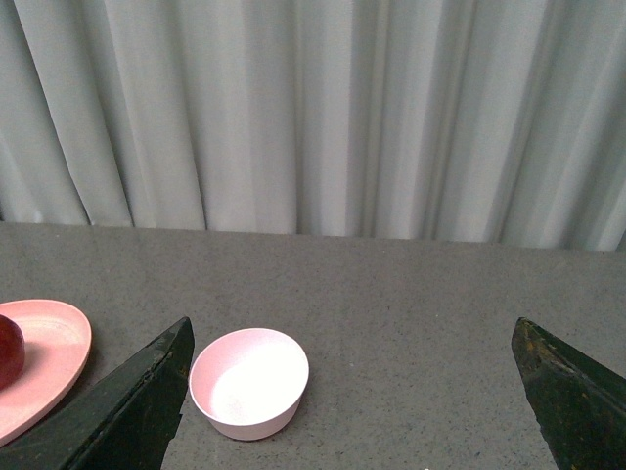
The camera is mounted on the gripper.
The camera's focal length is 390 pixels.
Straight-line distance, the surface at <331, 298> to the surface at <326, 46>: 37.9 centimetres.
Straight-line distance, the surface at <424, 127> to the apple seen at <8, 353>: 63.4 centimetres.
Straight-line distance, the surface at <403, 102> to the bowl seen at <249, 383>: 48.5 centimetres.
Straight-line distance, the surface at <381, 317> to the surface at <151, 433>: 47.9 centimetres.
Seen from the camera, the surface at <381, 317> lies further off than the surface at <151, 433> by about 45.7 centimetres.
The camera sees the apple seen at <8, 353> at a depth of 41.6 centimetres.
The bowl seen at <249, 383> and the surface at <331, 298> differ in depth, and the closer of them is the bowl seen at <249, 383>.
